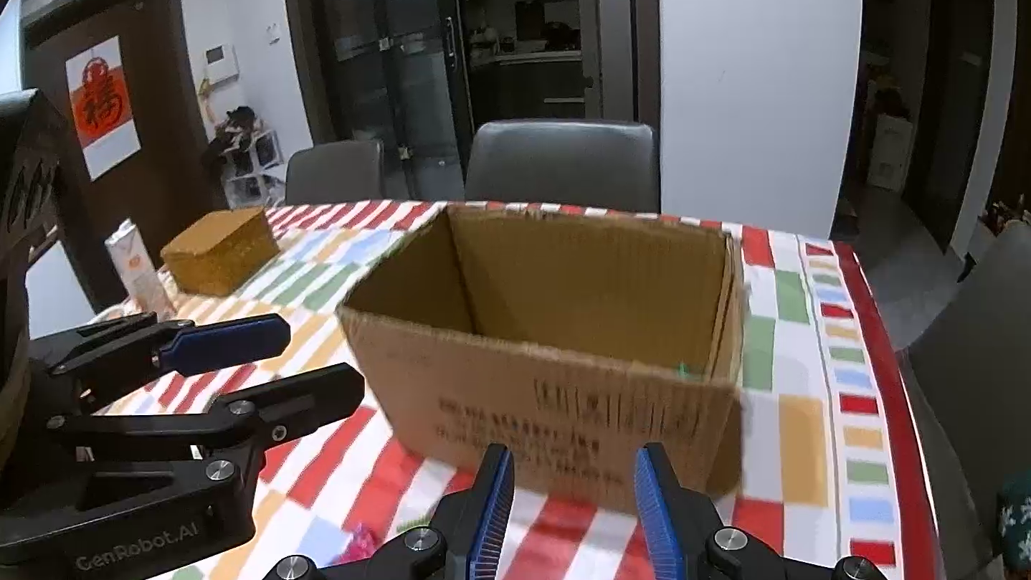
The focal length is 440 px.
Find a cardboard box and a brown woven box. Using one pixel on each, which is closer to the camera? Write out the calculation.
Cardboard box: pixel (569, 339), depth ≈ 39.3 cm
Brown woven box: pixel (223, 249), depth ≈ 54.8 cm
Comparison: 39.3 < 54.8
Closer: cardboard box
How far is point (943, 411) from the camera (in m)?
0.551
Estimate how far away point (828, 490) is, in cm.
28.7
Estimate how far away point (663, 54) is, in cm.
108.8
